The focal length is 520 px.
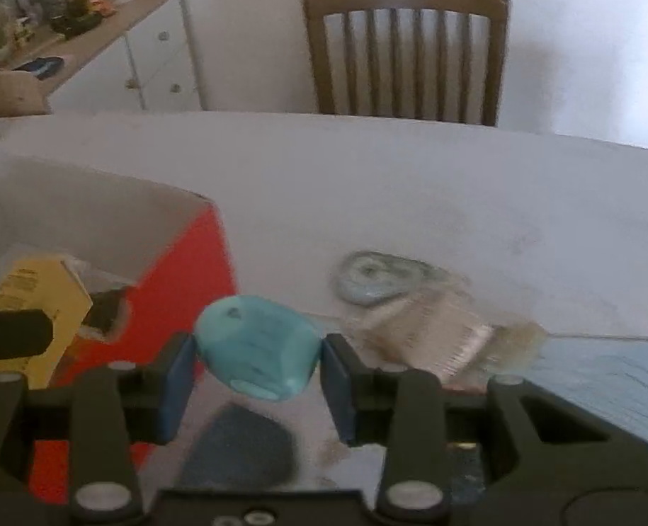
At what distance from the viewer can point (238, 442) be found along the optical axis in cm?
28.7

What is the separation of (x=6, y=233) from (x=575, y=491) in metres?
0.473

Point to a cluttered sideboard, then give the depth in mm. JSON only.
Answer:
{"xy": [102, 36], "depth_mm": 793}

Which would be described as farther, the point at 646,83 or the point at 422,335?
the point at 646,83

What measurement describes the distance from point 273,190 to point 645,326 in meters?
0.335

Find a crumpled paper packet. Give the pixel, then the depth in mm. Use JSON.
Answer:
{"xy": [435, 327], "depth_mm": 303}

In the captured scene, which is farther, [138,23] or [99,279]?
[138,23]

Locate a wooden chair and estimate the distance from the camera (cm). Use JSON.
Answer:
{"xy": [402, 51], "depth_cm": 101.2}

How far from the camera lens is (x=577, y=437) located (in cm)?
7.5

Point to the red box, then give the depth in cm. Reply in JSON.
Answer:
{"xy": [195, 276], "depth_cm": 28.9}

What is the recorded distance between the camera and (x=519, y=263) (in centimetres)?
38.0

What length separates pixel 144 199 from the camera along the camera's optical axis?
0.314m

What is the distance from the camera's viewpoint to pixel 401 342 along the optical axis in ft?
1.010

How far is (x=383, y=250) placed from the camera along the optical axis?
15.91 inches

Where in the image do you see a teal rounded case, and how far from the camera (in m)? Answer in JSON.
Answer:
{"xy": [258, 354], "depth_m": 0.122}

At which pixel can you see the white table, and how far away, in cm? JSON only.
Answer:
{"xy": [519, 207], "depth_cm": 42.4}

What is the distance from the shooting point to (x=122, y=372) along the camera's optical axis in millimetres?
91

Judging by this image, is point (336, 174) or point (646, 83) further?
point (646, 83)

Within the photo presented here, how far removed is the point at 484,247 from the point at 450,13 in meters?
0.737

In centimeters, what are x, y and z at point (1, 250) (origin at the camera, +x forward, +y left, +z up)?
(41.0, 28.8, 0.6)

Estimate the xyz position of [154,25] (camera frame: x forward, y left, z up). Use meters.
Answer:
(0.917, 0.326, 0.465)

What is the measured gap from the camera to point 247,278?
1.293ft

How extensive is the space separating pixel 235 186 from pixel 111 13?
2.144ft
